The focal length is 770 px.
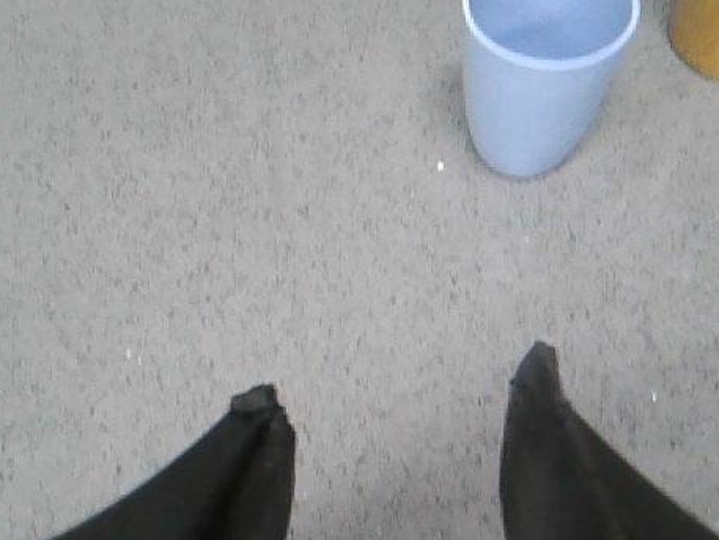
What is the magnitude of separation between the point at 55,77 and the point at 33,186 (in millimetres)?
79

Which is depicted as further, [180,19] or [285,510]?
[180,19]

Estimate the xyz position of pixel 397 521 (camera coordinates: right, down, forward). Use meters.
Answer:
(0.017, 0.111, 0.341)

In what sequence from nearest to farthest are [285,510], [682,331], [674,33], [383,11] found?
[285,510] → [682,331] → [674,33] → [383,11]

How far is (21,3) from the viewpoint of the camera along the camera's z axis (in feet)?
1.674

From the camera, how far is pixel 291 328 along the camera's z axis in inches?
15.29

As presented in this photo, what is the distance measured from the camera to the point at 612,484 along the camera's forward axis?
8.8 centimetres

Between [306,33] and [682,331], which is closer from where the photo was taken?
[682,331]

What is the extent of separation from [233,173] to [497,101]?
15.8 centimetres

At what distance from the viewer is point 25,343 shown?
39.6 centimetres

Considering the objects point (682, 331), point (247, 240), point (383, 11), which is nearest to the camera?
point (682, 331)

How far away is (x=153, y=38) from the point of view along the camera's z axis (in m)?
0.489

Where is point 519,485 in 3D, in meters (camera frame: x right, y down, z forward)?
(0.025, 0.033, 0.118)

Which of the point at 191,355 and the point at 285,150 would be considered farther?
the point at 285,150

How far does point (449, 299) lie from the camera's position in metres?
0.389

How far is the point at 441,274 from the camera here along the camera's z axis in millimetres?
396

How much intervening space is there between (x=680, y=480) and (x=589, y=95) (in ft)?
0.585

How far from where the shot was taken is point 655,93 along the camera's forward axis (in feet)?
1.448

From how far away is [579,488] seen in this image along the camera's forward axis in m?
0.092

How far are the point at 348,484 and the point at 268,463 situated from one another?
0.253 m

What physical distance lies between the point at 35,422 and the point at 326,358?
13.8cm

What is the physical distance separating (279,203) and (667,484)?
240mm

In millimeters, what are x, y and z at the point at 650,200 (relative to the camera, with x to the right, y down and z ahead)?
(157, -37, 408)
